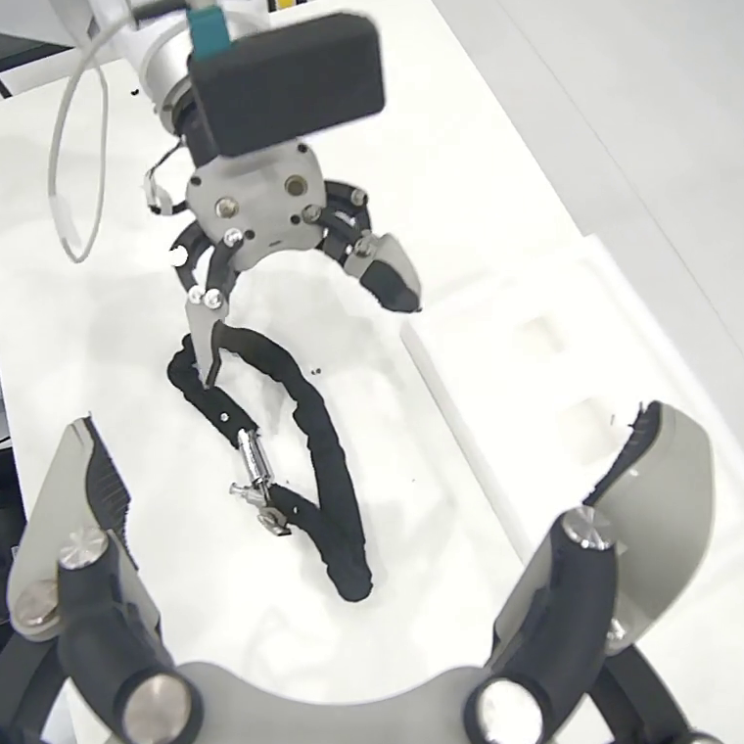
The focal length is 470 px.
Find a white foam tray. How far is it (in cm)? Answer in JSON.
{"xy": [542, 362], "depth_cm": 41.6}
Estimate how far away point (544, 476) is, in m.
0.387
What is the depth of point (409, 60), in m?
0.545
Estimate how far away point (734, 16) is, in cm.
139.9
